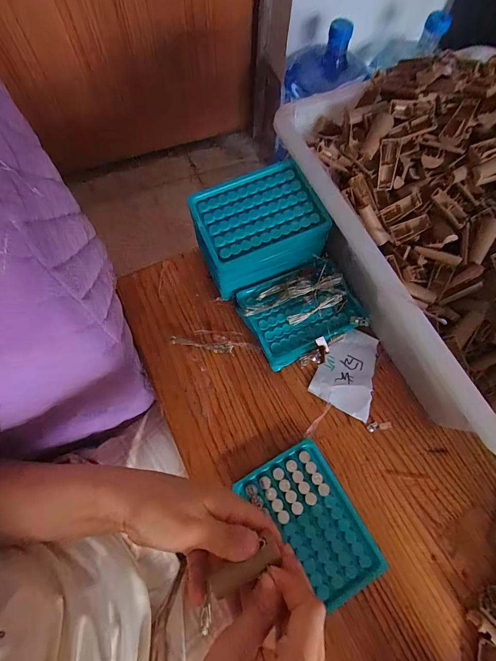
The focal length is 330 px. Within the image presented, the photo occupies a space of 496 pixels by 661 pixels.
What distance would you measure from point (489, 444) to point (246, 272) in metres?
0.268

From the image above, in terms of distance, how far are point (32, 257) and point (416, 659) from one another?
17.39 inches

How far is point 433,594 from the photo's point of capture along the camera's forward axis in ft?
1.005

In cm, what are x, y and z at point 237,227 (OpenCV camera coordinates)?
(-1.1, -10.9, 34.9)

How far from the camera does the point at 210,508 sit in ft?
0.754

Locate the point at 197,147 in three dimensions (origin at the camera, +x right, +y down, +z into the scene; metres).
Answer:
(-0.176, -0.632, 1.141)

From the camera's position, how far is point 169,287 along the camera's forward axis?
41.4cm

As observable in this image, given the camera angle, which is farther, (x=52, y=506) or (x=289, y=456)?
(x=289, y=456)

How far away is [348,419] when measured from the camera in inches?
14.34

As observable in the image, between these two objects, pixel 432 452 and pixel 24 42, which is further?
pixel 24 42

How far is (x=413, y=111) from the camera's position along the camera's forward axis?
0.344 metres

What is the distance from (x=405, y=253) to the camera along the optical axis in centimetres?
35.7

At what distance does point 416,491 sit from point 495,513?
0.073 m

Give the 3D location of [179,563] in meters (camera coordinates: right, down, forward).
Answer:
(-0.072, 0.245, 0.346)

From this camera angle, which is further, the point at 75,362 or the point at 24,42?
the point at 24,42

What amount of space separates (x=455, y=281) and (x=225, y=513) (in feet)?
1.055

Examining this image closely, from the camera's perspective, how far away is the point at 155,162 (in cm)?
115.7

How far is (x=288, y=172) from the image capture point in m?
0.364

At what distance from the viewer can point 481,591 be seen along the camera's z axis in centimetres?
30.5

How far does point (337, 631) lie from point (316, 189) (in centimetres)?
43.2

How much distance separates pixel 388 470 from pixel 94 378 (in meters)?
0.311

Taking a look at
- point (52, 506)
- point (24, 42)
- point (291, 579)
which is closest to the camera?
point (291, 579)

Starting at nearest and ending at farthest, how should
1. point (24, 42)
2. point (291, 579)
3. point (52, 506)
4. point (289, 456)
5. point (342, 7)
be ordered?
point (291, 579)
point (52, 506)
point (289, 456)
point (342, 7)
point (24, 42)
